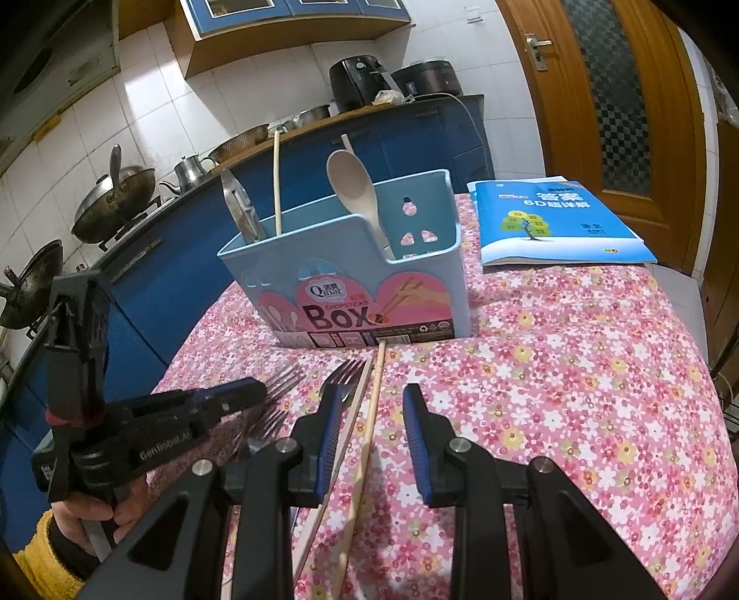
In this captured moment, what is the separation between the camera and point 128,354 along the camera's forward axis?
0.48m

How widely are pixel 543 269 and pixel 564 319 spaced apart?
0.06 m

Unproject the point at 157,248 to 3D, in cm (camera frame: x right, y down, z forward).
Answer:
(-46.7, -15.9, 47.7)

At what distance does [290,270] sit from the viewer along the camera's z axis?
0.640 ft

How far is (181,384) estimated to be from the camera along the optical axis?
0.923 feet

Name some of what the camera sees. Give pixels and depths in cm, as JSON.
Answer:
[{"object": "cream plastic spoon", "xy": [356, 189], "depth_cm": 18.9}, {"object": "blue booklet", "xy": [554, 222], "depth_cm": 26.5}, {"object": "metal peeler", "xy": [240, 210], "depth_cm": 23.4}]

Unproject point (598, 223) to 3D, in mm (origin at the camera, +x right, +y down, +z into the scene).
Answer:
(270, -116, 240)

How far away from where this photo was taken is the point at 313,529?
124mm

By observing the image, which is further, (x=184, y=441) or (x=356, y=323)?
(x=356, y=323)

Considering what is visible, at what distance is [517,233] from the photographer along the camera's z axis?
258mm

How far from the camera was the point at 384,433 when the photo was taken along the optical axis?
6.39 inches

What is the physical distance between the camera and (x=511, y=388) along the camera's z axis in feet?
0.50

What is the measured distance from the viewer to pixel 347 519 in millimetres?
126

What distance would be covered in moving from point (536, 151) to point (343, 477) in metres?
1.52

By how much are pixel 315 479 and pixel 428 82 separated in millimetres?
1431

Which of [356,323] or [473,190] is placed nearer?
[356,323]

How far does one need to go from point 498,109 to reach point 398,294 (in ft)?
4.71

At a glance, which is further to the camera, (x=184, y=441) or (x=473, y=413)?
(x=473, y=413)
